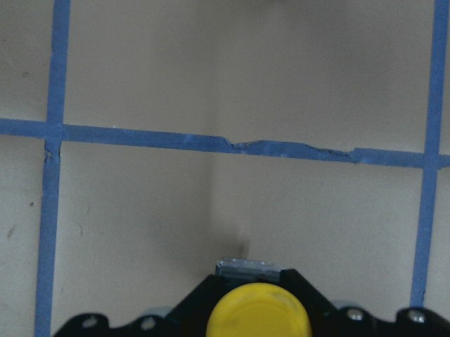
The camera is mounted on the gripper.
Operator: Figure out the distance from the fingertips to the yellow button at (259, 310). [centimeters]
Robot: Around 4.0 cm to the yellow button at (259, 310).
